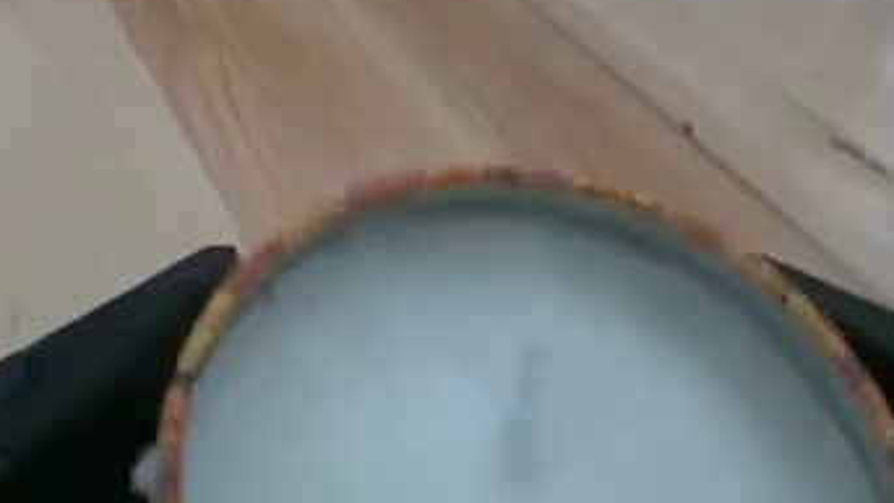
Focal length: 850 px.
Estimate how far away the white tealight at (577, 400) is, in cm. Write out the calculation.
Physical size: about 5.7 cm
Edge pixels: (194, 400), (843, 400)
Apparent size = 843 - 194 = 649 px
Depth = focal length * physical size / apparent size = 850 * 5.7 / 649 = 7.5 cm
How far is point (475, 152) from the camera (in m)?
0.143
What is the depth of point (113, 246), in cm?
12.3
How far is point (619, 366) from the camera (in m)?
0.079
